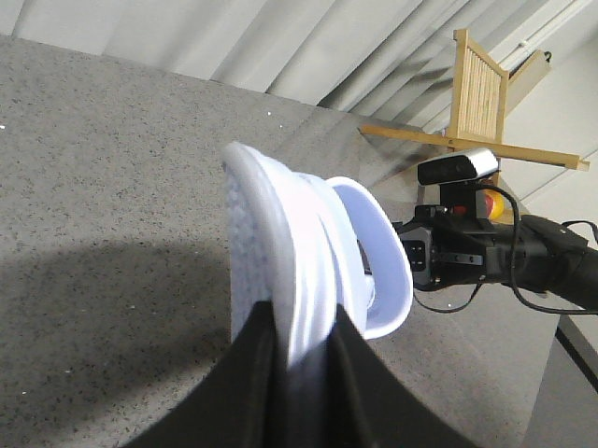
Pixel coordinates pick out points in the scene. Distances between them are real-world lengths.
Operator: what is distance between point x=70, y=179 and point x=241, y=287
Roughly is fine.
Robot: 30cm
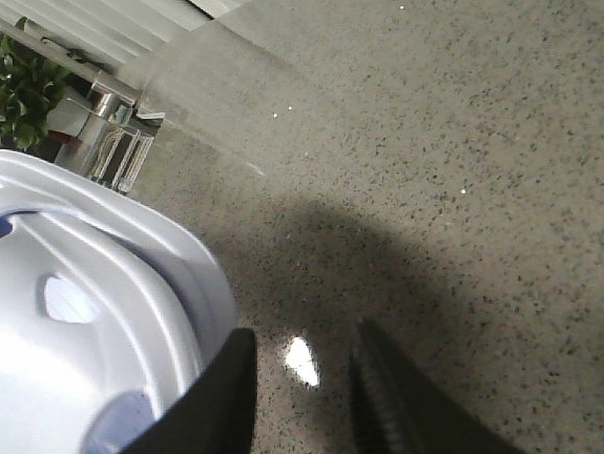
Operator: what is distance between point x=498, y=179 and point x=298, y=396
Roughly is fine.
Robot: 17cm
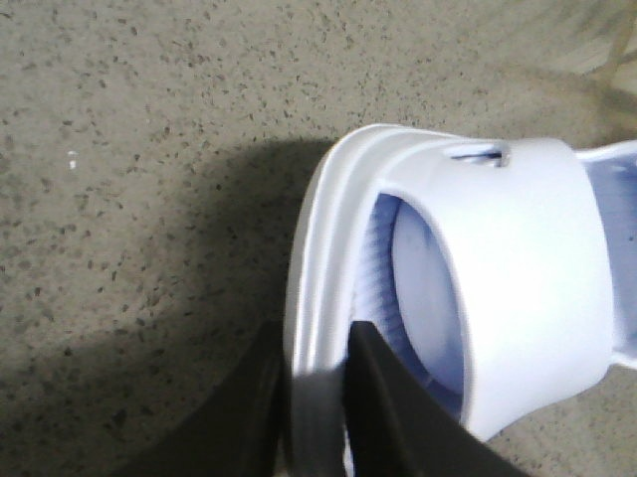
Operator: what is distance between point x=527, y=444 and point x=212, y=313
Roughly is fine.
Robot: 17cm
